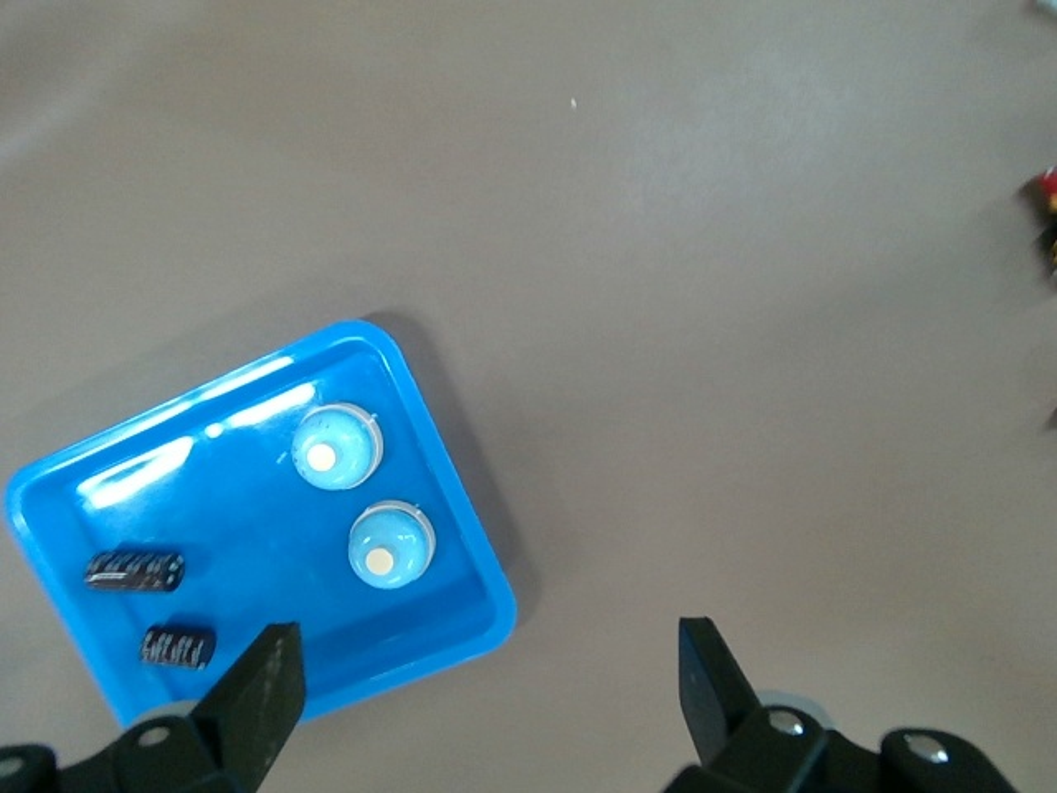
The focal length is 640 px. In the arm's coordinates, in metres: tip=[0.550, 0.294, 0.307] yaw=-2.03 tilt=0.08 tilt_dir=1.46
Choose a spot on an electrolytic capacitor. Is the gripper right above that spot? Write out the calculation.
Electrolytic capacitor: at (119, 570)
Going straight down, the gripper lands at: (545, 419)
Offset right in the picture ≈ -0.320 m
Offset up in the picture ≈ -0.109 m
Picture right, in the arm's axes = (cos(yaw), sin(yaw)) = (cos(-2.03), sin(-2.03)) = (-0.443, -0.896)
Picture up, in the arm's axes = (-sin(yaw), cos(yaw)) = (0.896, -0.443)
Move = offset right * picture right + offset up * picture up = -0.320 * (-0.443, -0.896) + (-0.109) * (0.896, -0.443) = (0.044, 0.335) m
Target = tip + move = (0.550, 0.294) + (0.044, 0.335) = (0.594, 0.629) m
Length of the move = sqrt(0.044^2 + 0.335^2) = 0.338 m
Lined up (within 0.02 m)? 0.338 >= 0.02, so no
